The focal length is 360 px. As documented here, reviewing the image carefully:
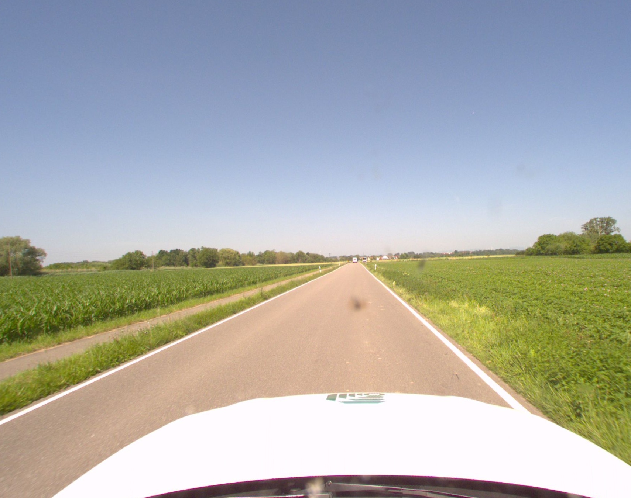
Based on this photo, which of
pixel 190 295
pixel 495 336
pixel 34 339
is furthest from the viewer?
pixel 190 295

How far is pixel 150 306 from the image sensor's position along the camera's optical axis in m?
17.2

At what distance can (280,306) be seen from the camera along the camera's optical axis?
43.5 feet

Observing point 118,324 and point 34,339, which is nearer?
point 34,339

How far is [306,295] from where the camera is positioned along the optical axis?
667 inches

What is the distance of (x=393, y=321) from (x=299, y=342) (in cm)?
283

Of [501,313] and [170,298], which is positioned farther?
[170,298]

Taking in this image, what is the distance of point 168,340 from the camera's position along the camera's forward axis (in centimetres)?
817

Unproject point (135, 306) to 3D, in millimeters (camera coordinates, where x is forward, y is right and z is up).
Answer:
(15893, -7476, -2390)

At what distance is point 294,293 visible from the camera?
62.0ft

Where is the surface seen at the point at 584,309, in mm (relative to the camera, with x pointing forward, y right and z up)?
(8770, 7130, -1574)

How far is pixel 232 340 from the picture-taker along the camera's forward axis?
298 inches

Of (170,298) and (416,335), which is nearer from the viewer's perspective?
(416,335)

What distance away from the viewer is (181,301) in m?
19.8

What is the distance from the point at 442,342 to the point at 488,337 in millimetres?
885

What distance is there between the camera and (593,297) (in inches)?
437

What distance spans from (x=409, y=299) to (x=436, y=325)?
4799 millimetres

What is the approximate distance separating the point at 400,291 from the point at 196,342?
998 cm

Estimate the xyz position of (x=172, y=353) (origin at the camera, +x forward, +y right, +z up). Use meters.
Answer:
(6.89, -2.61, -1.92)

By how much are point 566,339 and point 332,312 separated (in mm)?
6383

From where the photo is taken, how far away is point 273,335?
779cm

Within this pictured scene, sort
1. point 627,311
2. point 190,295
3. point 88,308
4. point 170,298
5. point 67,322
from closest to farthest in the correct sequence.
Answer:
1. point 627,311
2. point 67,322
3. point 88,308
4. point 170,298
5. point 190,295

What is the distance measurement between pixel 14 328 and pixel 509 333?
12443 mm
